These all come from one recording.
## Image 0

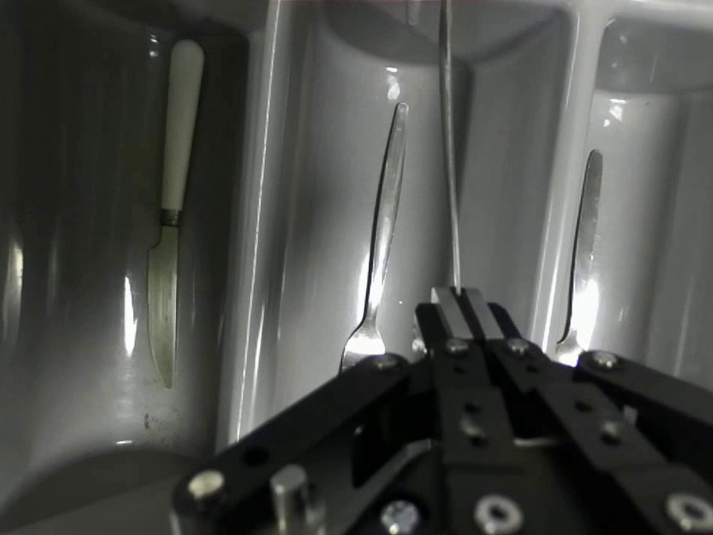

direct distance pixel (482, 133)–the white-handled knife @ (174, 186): 0.18 m
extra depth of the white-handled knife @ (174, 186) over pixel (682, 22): 0.08 m
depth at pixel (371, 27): 0.25 m
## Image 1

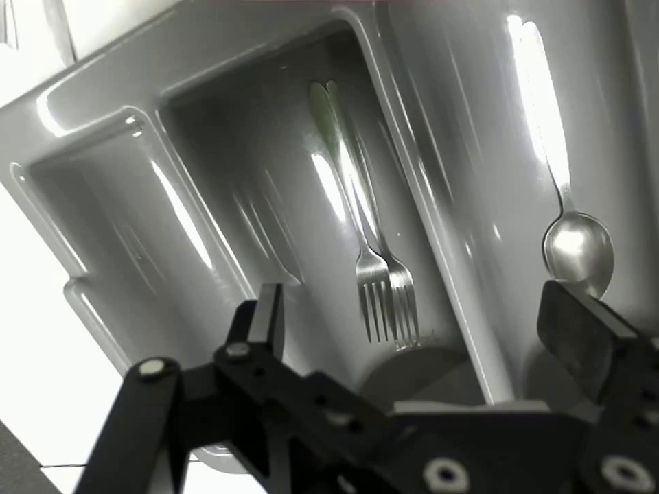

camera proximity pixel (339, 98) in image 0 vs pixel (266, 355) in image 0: pixel (266, 355) in image 0
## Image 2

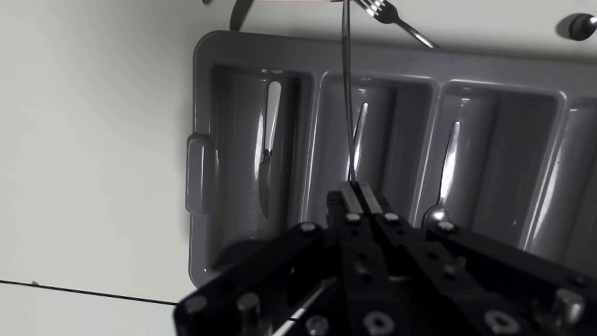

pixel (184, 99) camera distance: 0.46 m
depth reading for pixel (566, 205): 0.43 m
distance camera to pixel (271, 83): 0.43 m
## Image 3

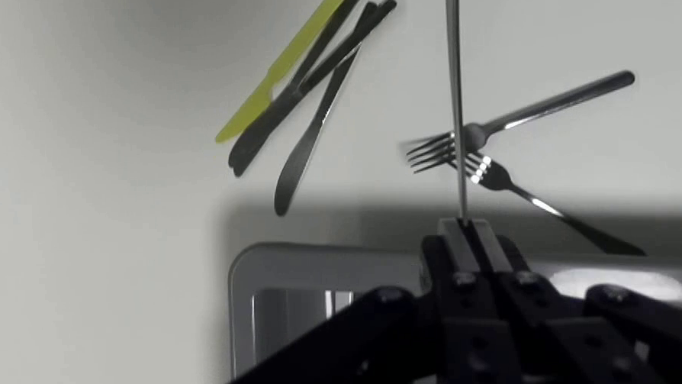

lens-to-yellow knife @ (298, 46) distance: 0.48 m
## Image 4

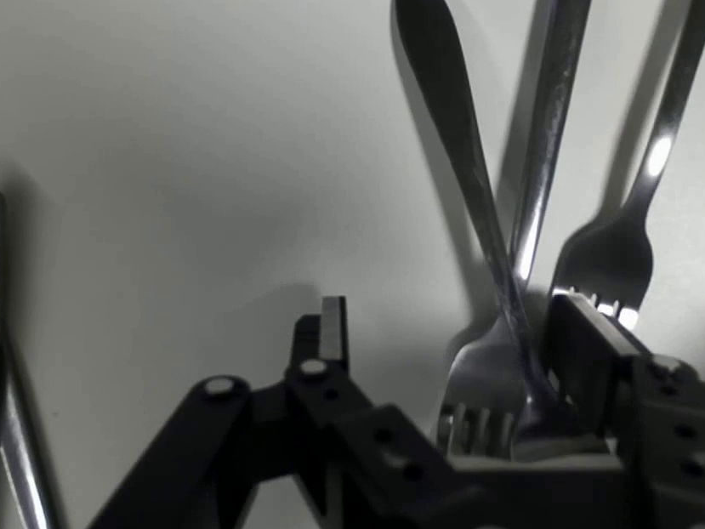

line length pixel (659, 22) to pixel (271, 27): 0.11 m
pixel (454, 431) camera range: 0.18 m
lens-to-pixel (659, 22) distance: 0.17 m
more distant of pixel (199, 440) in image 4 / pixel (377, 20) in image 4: pixel (377, 20) in image 4
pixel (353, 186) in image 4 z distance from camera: 0.18 m
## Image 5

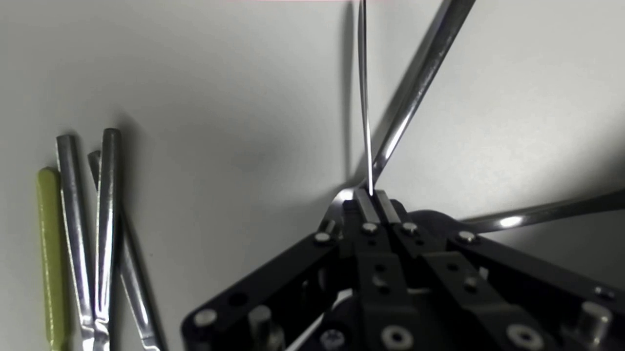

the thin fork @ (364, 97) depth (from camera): 0.17 m
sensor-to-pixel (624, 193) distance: 0.16 m
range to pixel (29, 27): 0.19 m
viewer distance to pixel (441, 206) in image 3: 0.47 m
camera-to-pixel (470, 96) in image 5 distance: 0.17 m
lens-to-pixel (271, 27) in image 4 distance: 0.18 m
